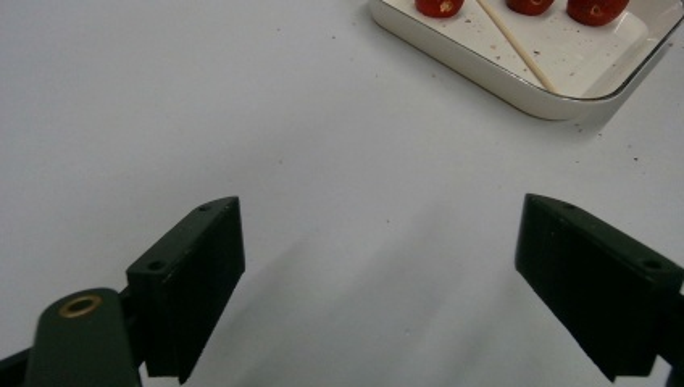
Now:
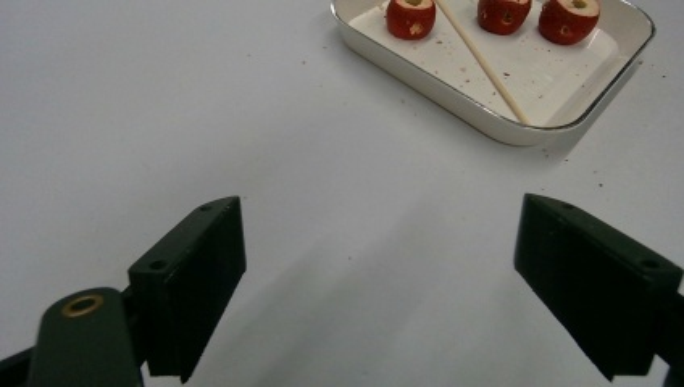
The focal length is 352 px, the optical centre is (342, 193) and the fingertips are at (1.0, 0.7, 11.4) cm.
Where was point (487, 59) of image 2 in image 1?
[516, 37]
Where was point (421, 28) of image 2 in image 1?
[451, 5]
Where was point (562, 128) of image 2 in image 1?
[598, 100]
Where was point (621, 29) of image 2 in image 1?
[651, 12]
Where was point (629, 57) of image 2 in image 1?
[660, 39]
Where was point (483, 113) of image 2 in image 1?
[517, 86]
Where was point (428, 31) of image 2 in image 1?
[457, 9]
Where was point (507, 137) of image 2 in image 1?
[540, 112]
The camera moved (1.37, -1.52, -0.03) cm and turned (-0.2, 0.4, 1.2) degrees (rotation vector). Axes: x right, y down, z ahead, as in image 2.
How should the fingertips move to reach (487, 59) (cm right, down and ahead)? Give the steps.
Match in image 1: (516, 37)
Lens distortion: small
With the camera's turn undone = (516, 37) rotated by (0.2, -0.4, -1.2) degrees = (510, 32)
Shift in y = 32 - 59 = -27 px
Pixels from centre = 32 - 193 = -161 px
Depth = (focal length * move down - pixels from centre * move ahead) / shift = (352 * (-1.52) - (-161) * (-0.03)) / (-27) = (-535.04 - 4.83) / (-27) = -539.87 / (-27) = 20.0 cm
Right of the camera = (x - centre x) * depth / focal length = (487 - 342) * 20.0 / 352 = 8.2 cm
Down from the camera = (y - centre y) * depth / focal length = (59 - 193) * 20.0 / 352 = -7.6 cm
From the fingertips = (right, down, depth) - fingertips = (8.2, -7.6, 20.0) - (1.0, 0.7, 11.4) = (7.2, -8.3, 8.6) cm
Is that point where the fingertips would close? no
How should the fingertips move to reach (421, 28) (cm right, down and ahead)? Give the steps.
Match in image 1: (451, 5)
Lens distortion: small
With the camera's turn undone = (451, 5) rotated by (0.2, -0.4, -1.2) degrees = (445, 2)
Shift in y = 2 - 28 = -26 px
Pixels from centre = 2 - 193 = -191 px
Depth = (focal length * move down - pixels from centre * move ahead) / shift = (352 * (-1.52) - (-191) * (-0.03)) / (-26) = (-535.04 - 5.73) / (-26) = -540.77 / (-26) = 20.8 cm
Right of the camera ≈ 4.7 cm
Down from the camera ≈ -9.9 cm
From the fingertips = (right, down, depth) - fingertips = (4.7, -9.9, 20.8) - (1.0, 0.7, 11.4) = (3.7, -10.6, 9.4) cm
Is that point where the fingertips would close? no
